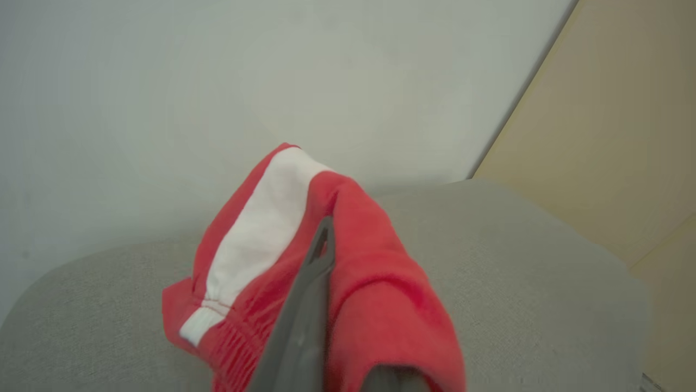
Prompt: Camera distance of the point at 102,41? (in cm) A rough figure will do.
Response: Maybe 25 cm.

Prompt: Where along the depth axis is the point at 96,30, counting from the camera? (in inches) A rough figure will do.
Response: Roughly 10 in.

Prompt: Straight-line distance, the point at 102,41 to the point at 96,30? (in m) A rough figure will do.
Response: 0.01 m or so.

